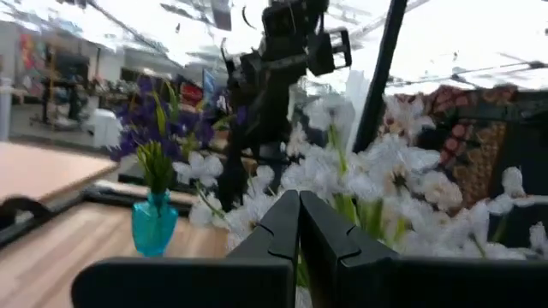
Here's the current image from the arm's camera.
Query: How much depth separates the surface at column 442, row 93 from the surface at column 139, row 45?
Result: 2.22 m.
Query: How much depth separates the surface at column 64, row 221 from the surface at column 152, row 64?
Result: 4.38 m.
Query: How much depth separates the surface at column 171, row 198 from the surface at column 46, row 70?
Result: 3.81 m.
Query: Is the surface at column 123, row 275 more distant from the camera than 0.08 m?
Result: No.
